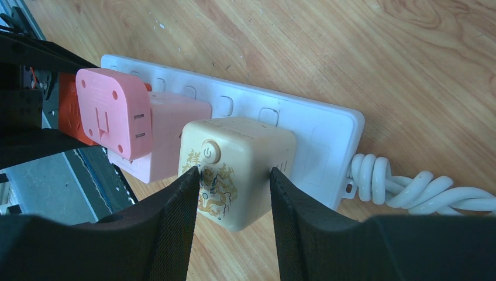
> Using column numbers that increase to the right, is the column of the white power strip the smaller number compared with the pink adapter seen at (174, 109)? Return JSON.
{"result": "no"}
> To close the sideways distance to the white power strip, should the arm shift right or left as seen by the wrist camera? Return JSON.
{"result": "right"}
